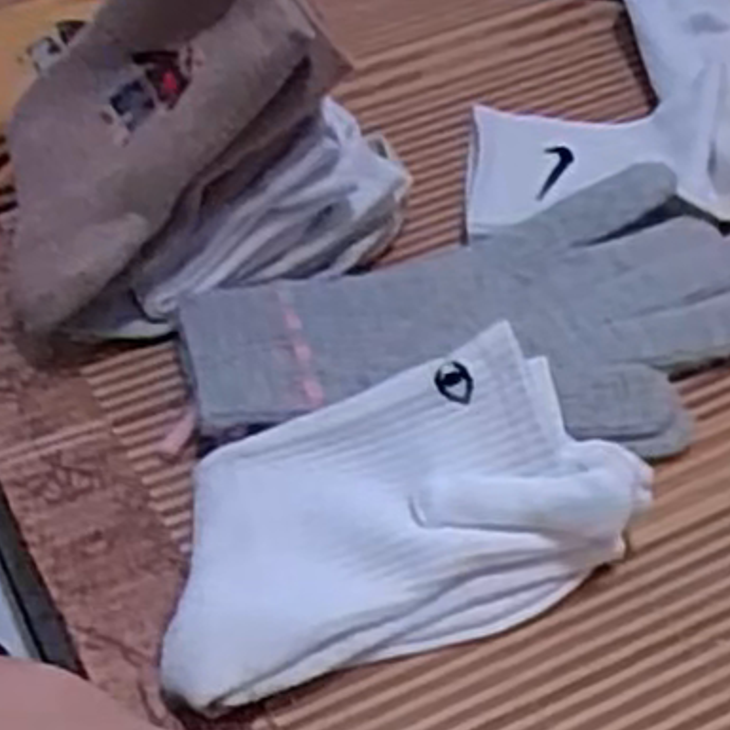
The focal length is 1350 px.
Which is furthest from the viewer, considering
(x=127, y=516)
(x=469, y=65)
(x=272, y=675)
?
(x=469, y=65)

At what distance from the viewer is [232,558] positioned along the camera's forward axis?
420 millimetres

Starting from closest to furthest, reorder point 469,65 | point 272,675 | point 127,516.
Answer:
point 272,675
point 127,516
point 469,65

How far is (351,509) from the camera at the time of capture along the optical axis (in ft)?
1.38

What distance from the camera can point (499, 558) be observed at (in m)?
0.41

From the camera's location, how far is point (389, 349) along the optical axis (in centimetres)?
48.5

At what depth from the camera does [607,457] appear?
1.354ft

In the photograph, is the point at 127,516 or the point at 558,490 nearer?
the point at 558,490

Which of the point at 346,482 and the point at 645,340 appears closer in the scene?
the point at 346,482

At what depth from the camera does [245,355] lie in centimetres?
47.9

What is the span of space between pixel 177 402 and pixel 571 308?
15.0 cm

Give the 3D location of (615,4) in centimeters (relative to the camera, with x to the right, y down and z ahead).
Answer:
(12.0, -17.2, 66.5)

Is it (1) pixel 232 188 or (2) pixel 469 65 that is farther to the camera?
(2) pixel 469 65

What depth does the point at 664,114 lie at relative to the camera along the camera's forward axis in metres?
0.59

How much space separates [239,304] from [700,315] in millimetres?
169

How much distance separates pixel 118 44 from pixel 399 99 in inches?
6.83

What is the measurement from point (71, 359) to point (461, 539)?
0.18 m

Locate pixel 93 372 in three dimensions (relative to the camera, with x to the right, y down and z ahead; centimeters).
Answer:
(-10.1, 0.3, 50.5)

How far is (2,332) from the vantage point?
1.713 feet

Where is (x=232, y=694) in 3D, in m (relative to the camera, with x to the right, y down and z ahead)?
(-0.038, 0.095, 0.384)

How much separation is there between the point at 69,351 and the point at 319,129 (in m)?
0.12

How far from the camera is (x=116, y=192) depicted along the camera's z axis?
18.97 inches

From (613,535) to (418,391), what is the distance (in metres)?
0.07
